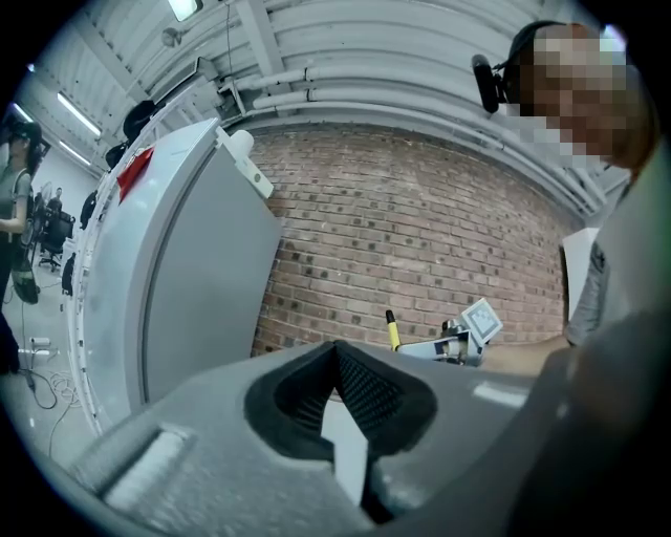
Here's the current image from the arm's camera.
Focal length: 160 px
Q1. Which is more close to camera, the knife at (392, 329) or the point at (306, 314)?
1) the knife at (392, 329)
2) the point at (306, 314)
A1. 1)

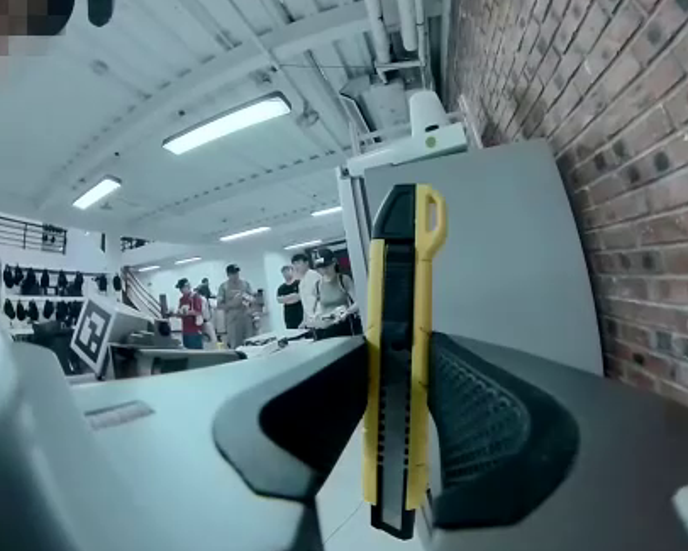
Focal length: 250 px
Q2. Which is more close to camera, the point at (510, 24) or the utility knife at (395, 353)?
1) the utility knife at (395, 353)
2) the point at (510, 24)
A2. 1)

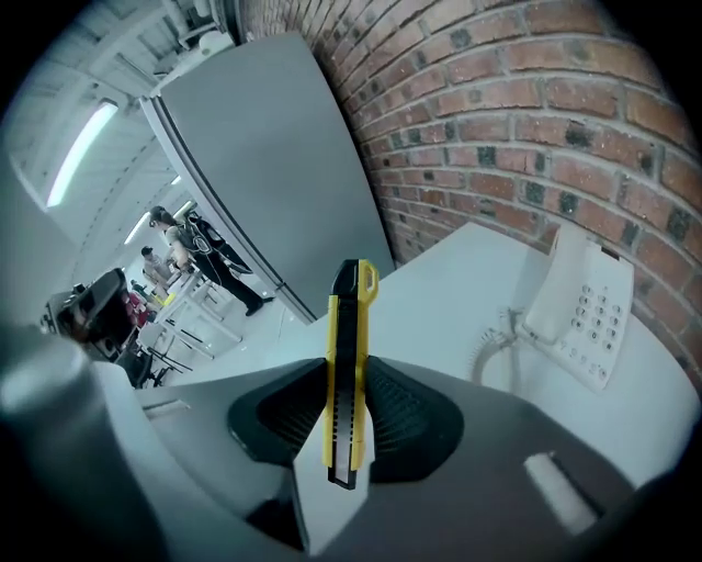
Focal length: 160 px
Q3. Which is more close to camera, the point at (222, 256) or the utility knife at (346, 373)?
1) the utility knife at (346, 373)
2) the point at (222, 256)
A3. 1)

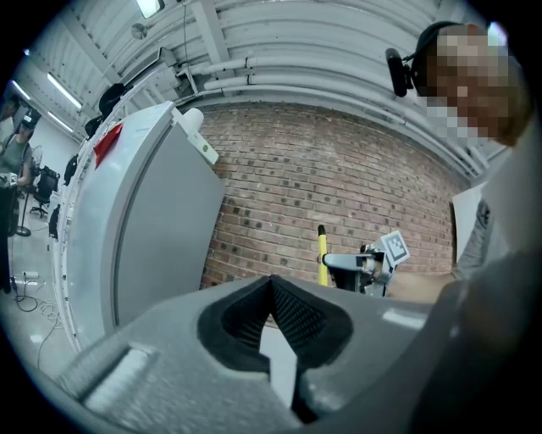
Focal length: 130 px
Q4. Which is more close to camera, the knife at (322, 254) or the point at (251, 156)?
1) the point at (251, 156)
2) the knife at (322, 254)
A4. 2)

